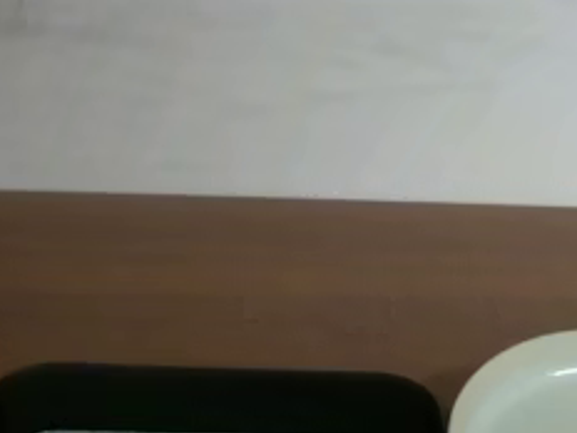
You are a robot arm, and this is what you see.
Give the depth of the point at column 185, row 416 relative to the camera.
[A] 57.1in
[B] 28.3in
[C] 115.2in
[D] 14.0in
D
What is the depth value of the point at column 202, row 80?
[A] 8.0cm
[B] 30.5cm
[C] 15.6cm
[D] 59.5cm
D
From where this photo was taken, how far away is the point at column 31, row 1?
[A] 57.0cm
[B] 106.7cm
A
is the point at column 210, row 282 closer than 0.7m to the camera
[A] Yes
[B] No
A
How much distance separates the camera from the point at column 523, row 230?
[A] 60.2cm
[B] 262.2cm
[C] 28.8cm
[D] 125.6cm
A
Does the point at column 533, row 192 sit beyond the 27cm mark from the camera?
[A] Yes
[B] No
A
